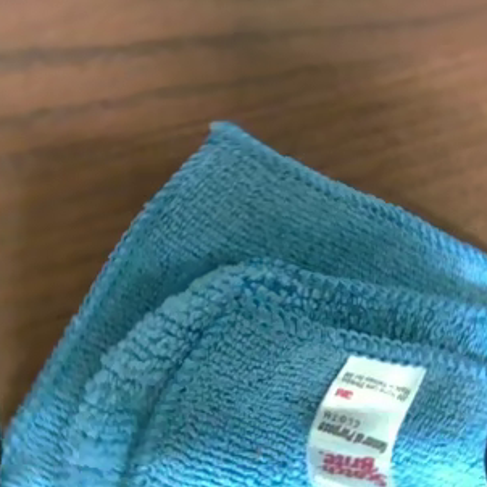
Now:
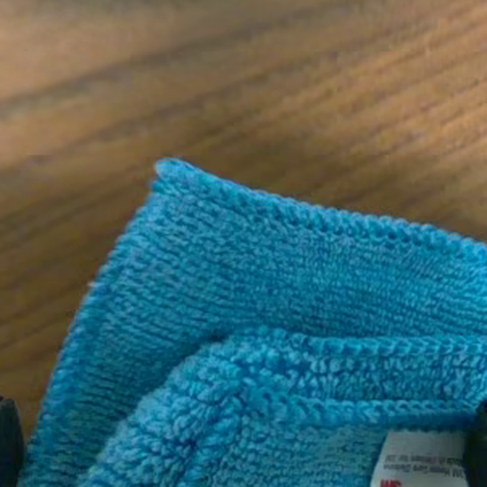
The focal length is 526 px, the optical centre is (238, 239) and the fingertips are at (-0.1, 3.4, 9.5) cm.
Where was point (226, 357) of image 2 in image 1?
[236, 274]
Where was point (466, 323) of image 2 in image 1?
[415, 285]
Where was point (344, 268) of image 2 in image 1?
[334, 227]
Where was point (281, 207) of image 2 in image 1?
[301, 171]
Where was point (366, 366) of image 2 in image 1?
[339, 299]
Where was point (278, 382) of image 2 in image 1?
[270, 297]
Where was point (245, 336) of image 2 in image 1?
[253, 262]
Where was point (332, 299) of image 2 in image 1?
[321, 250]
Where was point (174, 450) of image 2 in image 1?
[187, 335]
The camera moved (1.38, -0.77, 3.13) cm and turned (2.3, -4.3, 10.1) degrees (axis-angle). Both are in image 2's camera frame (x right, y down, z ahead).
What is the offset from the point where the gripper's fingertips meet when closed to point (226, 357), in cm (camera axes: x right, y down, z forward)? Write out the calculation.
Same point in image 1: (236, 274)
Lens distortion: small
Without the rotation = (236, 274) rotated by (-2.3, 4.3, -10.1) degrees = (283, 292)
Shift in y = 292 - 357 = -65 px
Pixels from centre = 292 - 239 = 53 px
Depth = (focal length * move down - pixels from centre * move ahead) / shift = (526 * (-0.77) - 53 * 3.13) / (-65) = (-405.02 - 165.89) / (-65) = -570.91 / (-65) = 8.8 cm
Right of the camera = (x - centre x) * depth / focal length = (226 - 238) * 8.8 / 526 = -0.2 cm
Down from the camera = (y - centre y) * depth / focal length = (357 - 239) * 8.8 / 526 = 2.0 cm
From the fingertips = (right, down, depth) - fingertips = (-0.2, 2.0, 8.8) - (-0.1, 3.4, 9.5) = (-0.1, -1.4, -0.7) cm
Between the fingers? maybe
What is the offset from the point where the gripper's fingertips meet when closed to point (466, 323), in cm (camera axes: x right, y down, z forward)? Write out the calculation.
Same point in image 1: (415, 285)
Lens distortion: small
Without the rotation = (415, 285) rotated by (-2.3, 4.3, -10.1) degrees = (468, 272)
Shift in y = 272 - 323 = -51 px
Pixels from centre = 272 - 239 = 33 px
Depth = (focal length * move down - pixels from centre * move ahead) / shift = (526 * (-0.77) - 33 * 3.13) / (-51) = (-405.02 - 103.29) / (-51) = -508.31 / (-51) = 10.0 cm
Right of the camera = (x - centre x) * depth / focal length = (466 - 238) * 10.0 / 526 = 4.3 cm
Down from the camera = (y - centre y) * depth / focal length = (323 - 239) * 10.0 / 526 = 1.6 cm
From the fingertips = (right, down, depth) - fingertips = (4.3, 1.6, 10.0) - (-0.1, 3.4, 9.5) = (4.4, -1.8, 0.5) cm
Between the fingers? maybe
